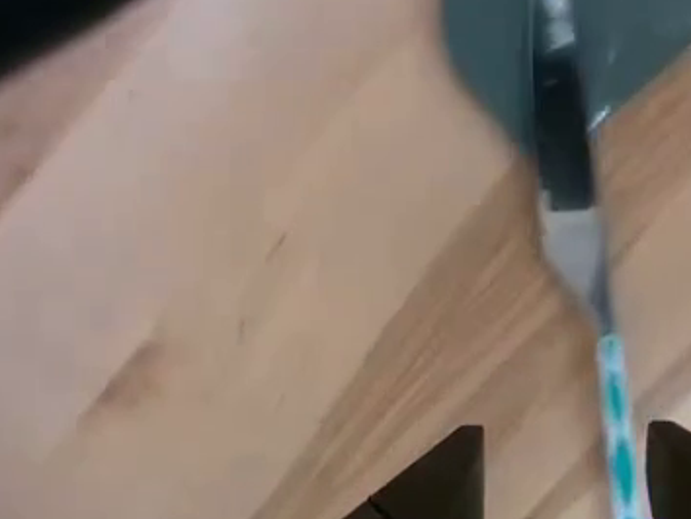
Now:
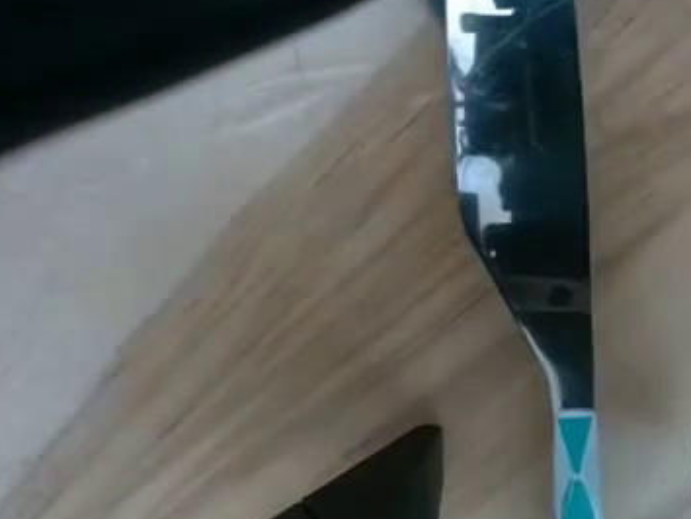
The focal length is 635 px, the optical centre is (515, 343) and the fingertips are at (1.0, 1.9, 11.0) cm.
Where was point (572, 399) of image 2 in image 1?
[605, 329]
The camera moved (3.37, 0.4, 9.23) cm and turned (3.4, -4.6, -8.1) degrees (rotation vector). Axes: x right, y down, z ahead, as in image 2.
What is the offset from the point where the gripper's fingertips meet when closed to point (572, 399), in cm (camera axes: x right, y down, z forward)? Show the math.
Match in image 1: (605, 329)
Lens distortion: small
Without the rotation = (605, 329) rotated by (-3.4, 4.6, 8.1) degrees = (656, 383)
Parallax in x = 656 − 572 = 84 px
Pixels from centre = 656 − 515 = 141 px
Depth = (focal length × move right − pixels from centre × move ahead) ÷ parallax = (635 × 3.37 − 141 × 9.23) ÷ 84 = (2139.95 − 1301.43) ÷ 84 = 838.52 ÷ 84 = 10.0 cm
Right of the camera = (x − centre x) × depth ÷ focal length = (572 − 515) × 10.0 ÷ 635 = 0.9 cm
Down from the camera = (y − centre y) × depth ÷ focal length = (399 − 343) × 10.0 ÷ 635 = 0.9 cm
From the fingertips = (right, down, depth) − fingertips = (0.9, 0.9, 10.0) − (1.0, 1.9, 11.0) = (-0.1, -1.0, -1.0) cm
Between the fingers? maybe
